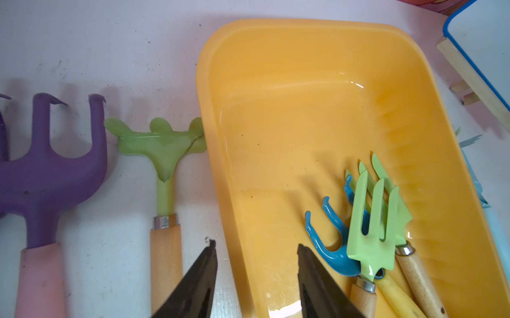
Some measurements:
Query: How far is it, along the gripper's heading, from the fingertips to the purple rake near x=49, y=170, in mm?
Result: 42 mm
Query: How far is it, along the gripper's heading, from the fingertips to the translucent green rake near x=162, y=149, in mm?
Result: 80 mm
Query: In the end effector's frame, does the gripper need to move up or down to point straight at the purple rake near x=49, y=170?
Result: up
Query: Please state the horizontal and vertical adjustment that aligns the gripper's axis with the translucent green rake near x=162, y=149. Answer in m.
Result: 0.081 m left, then 0.023 m up
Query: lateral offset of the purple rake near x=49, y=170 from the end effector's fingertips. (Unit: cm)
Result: 14.1 cm left
